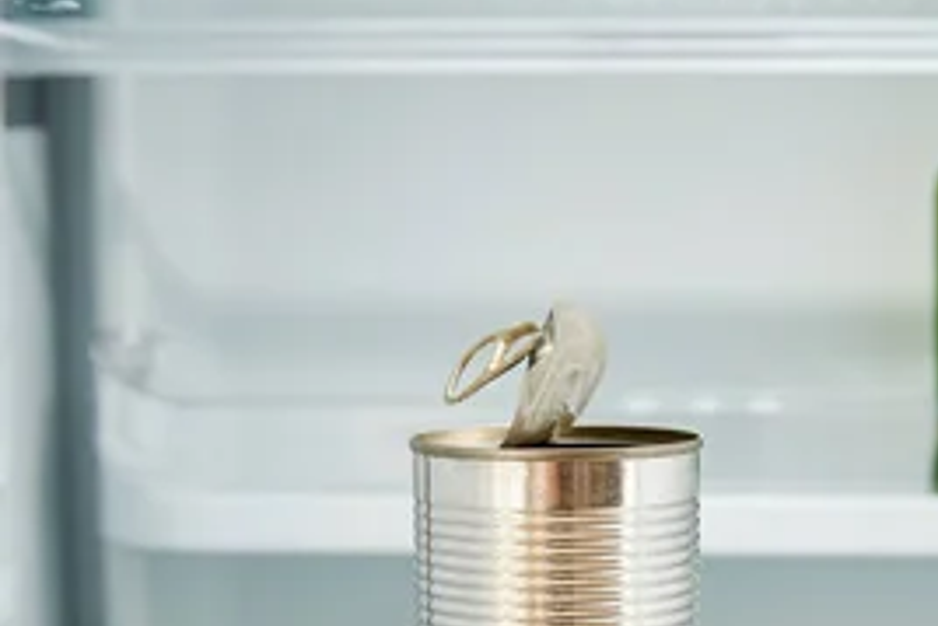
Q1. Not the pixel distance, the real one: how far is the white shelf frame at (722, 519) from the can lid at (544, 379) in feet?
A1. about 0.6ft

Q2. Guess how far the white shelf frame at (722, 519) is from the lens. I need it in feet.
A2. about 4.3ft

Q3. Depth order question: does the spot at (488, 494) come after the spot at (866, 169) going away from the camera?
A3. no

